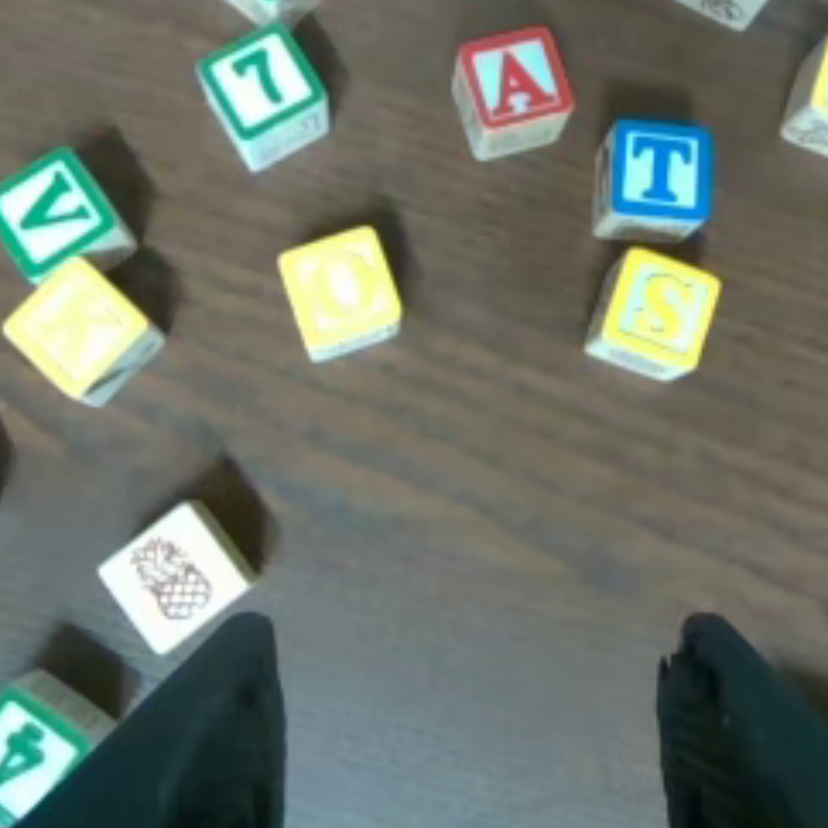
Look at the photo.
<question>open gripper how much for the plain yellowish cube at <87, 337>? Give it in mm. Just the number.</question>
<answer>35</answer>
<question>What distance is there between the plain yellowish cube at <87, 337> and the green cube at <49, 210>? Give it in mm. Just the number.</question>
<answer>39</answer>
